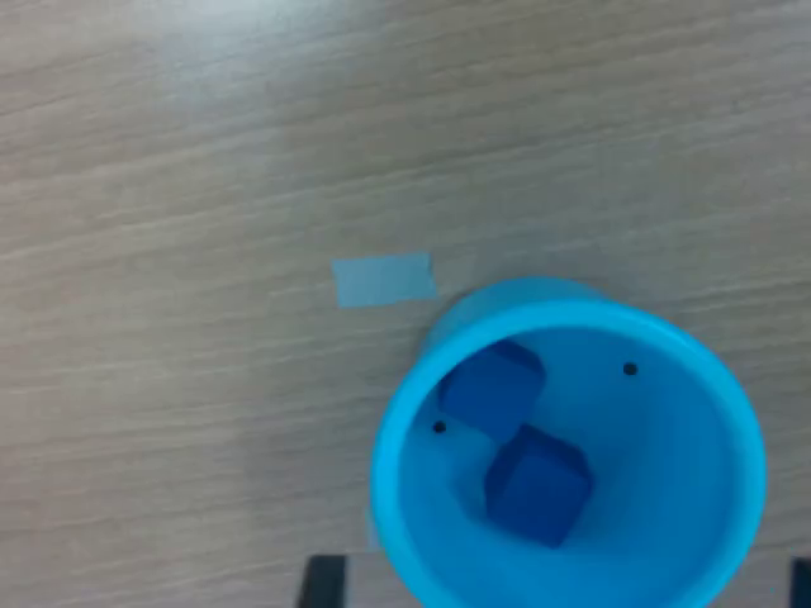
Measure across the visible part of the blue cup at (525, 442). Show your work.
Actual size ~ 9.6 cm
Endpoints: (376, 442), (762, 442)
Size in pixels = 762 - 376 = 386 px
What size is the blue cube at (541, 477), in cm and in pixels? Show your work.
Actual size ~ 3.5 cm
Endpoints: (514, 532), (560, 441)
Size in pixels = sqrt((560 - 514)**2 + (532 - 441)**2) = 102 px
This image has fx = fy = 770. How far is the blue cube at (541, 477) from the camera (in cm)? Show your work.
Depth = focal length * actual size / size in pixels = 770 * 3.5 / 102 = 26.4 cm
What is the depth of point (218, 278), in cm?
26.4
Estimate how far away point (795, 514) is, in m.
0.278
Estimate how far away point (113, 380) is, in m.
0.275
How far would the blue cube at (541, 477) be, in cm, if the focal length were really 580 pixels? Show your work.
Depth = focal length * actual size / size in pixels = 580 * 3.5 / 102 = 19.9 cm
